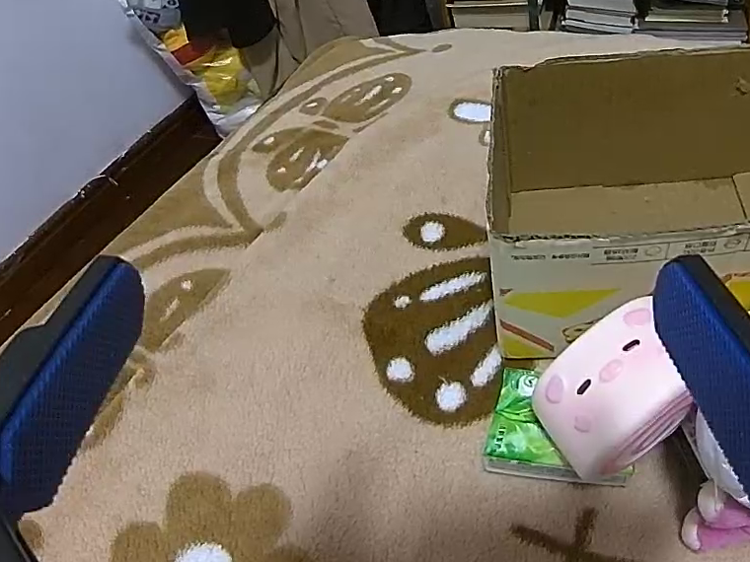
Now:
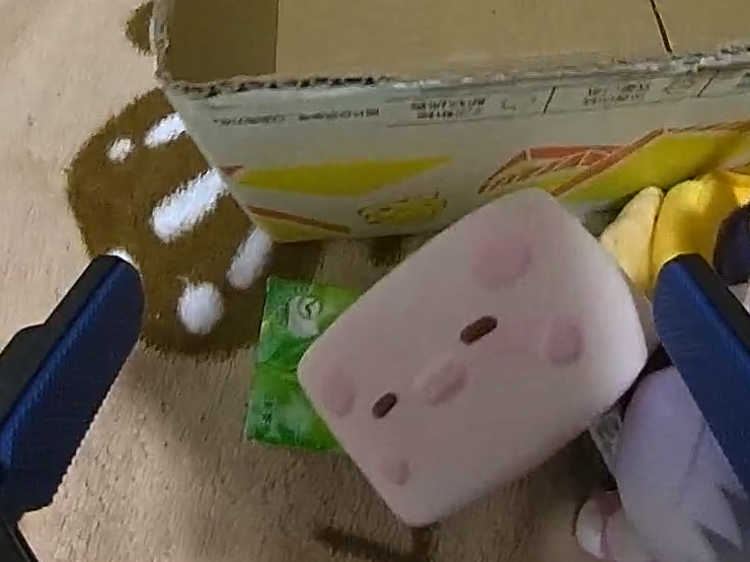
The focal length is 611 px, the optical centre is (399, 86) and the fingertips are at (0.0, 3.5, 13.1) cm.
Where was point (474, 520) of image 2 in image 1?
[615, 520]
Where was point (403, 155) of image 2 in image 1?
[594, 286]
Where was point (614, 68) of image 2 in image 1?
[697, 231]
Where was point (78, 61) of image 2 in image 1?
[365, 248]
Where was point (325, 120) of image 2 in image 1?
[563, 259]
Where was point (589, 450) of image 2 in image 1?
[687, 458]
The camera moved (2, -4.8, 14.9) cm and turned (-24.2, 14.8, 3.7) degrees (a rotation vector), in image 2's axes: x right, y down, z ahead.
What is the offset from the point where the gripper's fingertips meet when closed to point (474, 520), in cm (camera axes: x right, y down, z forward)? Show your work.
Match in image 1: (615, 520)
Lens distortion: too large to triangulate
Estimated depth ~ 15.7 cm
Right of the camera ~ 2.4 cm
Down from the camera ~ 13.8 cm
Offset = (right, down, depth) - fingertips = (2.4, 13.8, 15.7) - (0.0, 3.5, 13.1) = (2.4, 10.3, 2.6) cm
Between the fingers? no
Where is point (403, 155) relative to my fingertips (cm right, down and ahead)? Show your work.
Match in image 1: (594, 286)
Lens distortion: too large to triangulate
Estimated depth ~ 14.9 cm
Right of the camera = (x - centre x) * depth / focal length = (403 - 399) * 14.9 / 611 = 0.1 cm
Down from the camera = (y - centre y) * depth / focal length = (155 - 86) * 14.9 / 611 = 1.7 cm
Offset = (right, down, depth) - fingertips = (0.1, 1.7, 14.9) - (0.0, 3.5, 13.1) = (0.1, -1.8, 1.8) cm
Between the fingers? no
